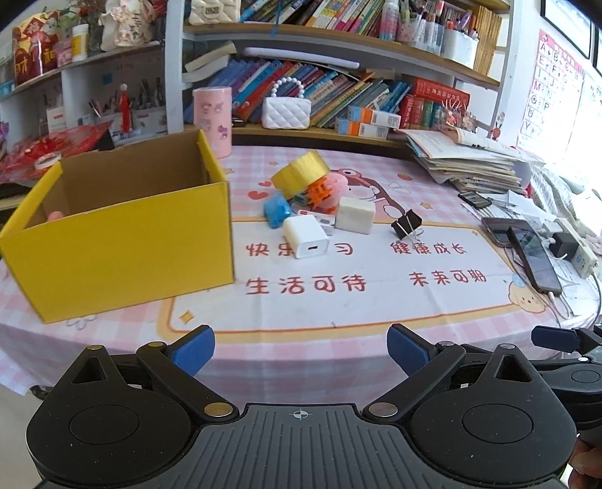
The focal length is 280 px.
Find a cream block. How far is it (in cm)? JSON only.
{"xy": [354, 215], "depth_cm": 38.4}
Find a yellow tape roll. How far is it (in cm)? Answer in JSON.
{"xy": [299, 173], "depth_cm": 39.0}
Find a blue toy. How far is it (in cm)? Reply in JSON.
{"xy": [277, 213], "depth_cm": 37.8}
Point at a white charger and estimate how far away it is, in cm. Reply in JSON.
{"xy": [306, 236], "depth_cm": 33.4}
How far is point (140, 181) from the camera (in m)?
0.365
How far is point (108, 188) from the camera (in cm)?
34.4
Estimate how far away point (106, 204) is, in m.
0.358
